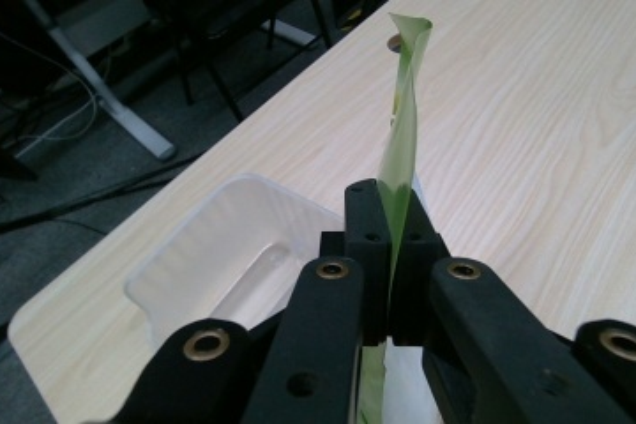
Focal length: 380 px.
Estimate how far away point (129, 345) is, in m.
0.338
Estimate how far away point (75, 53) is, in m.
1.346
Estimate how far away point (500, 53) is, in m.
0.481
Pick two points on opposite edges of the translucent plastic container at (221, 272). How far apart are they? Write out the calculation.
Actual size ≈ 15.9 cm
Edge pixels: (153, 344), (299, 198)
Size in pixels = √((299 - 153)² + (344 - 198)²) = 206 px
